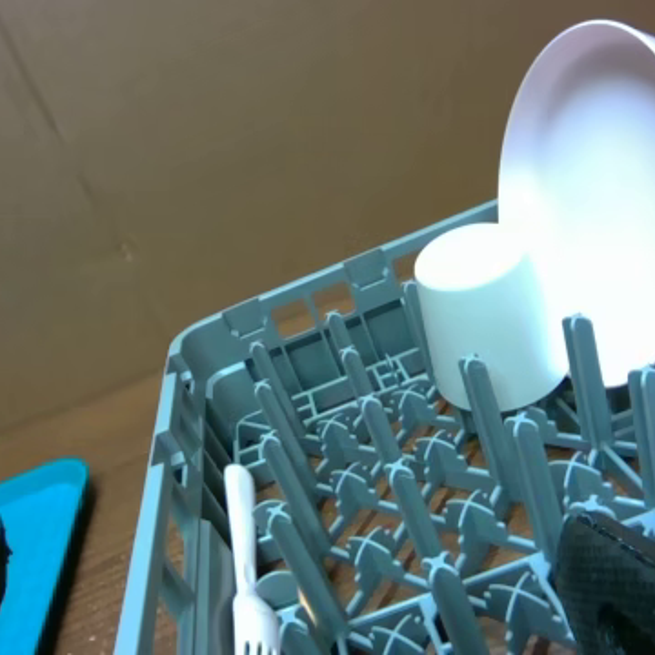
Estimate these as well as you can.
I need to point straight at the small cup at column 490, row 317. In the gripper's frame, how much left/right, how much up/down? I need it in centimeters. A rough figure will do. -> 10 cm to the right, then 5 cm down
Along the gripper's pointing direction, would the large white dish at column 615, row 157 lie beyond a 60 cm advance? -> No
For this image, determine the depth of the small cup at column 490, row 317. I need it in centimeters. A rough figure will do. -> About 29 cm
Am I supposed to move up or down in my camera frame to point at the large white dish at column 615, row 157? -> Up
